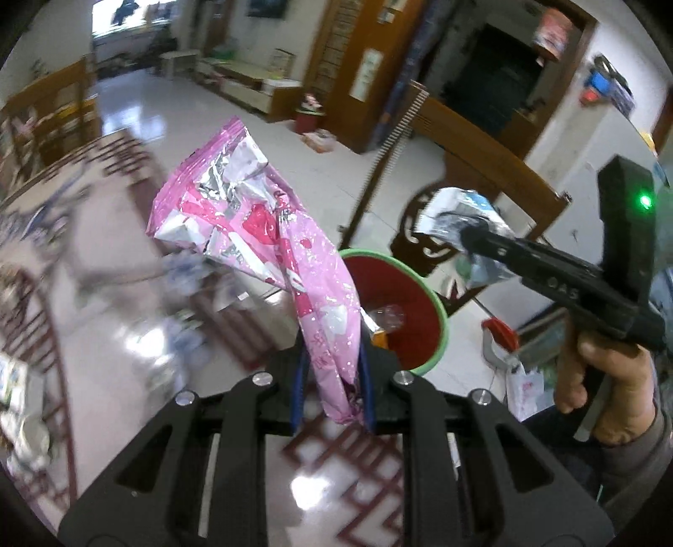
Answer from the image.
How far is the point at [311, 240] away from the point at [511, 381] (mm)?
About 1555 millimetres.

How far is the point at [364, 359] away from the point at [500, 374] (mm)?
About 1564 millimetres.

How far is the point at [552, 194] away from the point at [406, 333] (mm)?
About 432 millimetres.

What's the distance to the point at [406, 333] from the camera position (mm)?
513 millimetres, roughly.

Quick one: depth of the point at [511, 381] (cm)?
The depth is 109 centimetres.

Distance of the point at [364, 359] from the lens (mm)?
I'd say 90 millimetres.

